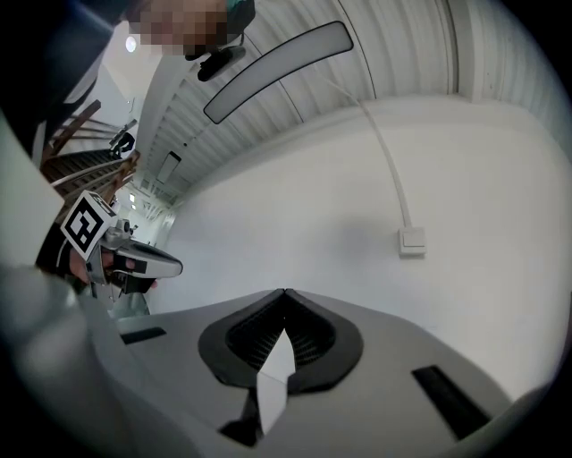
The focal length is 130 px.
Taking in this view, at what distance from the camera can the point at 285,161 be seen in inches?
37.68

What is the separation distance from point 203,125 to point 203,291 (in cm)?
181.5

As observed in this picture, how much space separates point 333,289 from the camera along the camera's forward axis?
43.5cm

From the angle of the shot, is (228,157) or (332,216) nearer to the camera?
(332,216)

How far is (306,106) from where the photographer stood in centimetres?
100.7

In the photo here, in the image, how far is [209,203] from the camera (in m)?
1.411

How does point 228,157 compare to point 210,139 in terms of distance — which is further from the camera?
point 228,157

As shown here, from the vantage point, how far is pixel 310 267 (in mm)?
518

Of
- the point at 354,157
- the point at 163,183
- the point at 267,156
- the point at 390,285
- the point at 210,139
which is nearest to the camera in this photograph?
the point at 390,285

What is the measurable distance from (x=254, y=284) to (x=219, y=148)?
6.127 feet

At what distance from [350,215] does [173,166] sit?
2371 mm

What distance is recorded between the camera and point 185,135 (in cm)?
143.0

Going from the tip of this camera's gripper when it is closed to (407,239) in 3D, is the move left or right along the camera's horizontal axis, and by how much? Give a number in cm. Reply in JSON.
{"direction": "right", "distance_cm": 38.8}

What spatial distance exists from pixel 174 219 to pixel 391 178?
317.3 centimetres

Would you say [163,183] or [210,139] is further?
[163,183]

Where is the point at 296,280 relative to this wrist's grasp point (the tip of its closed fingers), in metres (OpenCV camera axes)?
(0.050, 0.169, 0.416)

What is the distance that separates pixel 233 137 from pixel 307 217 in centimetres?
152.8

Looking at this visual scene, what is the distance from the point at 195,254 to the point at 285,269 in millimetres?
974

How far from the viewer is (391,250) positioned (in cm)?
38.8

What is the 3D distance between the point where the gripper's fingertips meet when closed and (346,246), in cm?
44.2

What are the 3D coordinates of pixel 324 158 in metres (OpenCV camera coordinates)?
(0.236, -0.402, 0.751)

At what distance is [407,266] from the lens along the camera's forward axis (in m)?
0.338

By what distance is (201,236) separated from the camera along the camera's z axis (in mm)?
1164

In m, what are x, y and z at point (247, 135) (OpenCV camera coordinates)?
(-0.457, -1.069, 1.405)

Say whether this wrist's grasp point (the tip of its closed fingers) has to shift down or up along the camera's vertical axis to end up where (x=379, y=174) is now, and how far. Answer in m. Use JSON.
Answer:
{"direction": "up", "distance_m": 0.283}

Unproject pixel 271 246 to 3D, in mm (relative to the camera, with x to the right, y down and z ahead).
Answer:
(-72, 105, 670)

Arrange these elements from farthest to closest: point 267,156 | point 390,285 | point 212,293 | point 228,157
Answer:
point 228,157 > point 267,156 > point 212,293 > point 390,285
